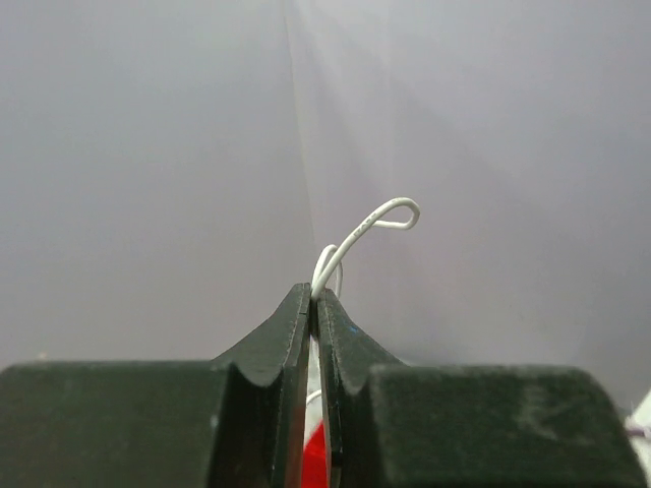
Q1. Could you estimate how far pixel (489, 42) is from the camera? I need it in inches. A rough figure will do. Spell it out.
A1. twenty-seven inches

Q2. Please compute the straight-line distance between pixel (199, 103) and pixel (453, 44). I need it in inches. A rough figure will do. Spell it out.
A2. nineteen inches

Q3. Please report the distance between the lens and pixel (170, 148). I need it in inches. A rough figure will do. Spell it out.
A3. twenty-nine inches

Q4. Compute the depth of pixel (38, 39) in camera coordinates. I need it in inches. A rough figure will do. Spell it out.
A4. twenty-one inches

